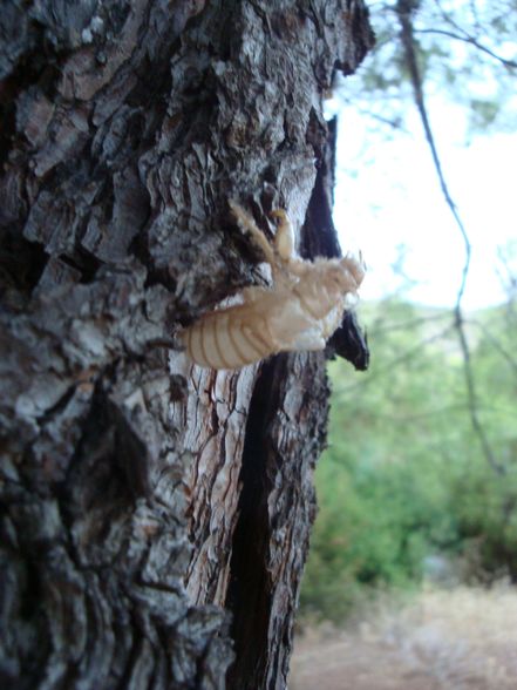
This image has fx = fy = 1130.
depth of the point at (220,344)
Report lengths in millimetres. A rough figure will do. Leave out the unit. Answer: 139
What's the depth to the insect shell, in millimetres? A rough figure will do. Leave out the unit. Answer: 143
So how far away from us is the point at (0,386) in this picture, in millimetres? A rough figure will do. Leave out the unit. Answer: 122
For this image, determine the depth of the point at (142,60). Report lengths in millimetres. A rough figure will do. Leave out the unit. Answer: 155
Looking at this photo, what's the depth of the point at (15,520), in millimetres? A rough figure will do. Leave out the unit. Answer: 120
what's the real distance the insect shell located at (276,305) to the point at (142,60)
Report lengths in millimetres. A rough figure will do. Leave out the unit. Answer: 40
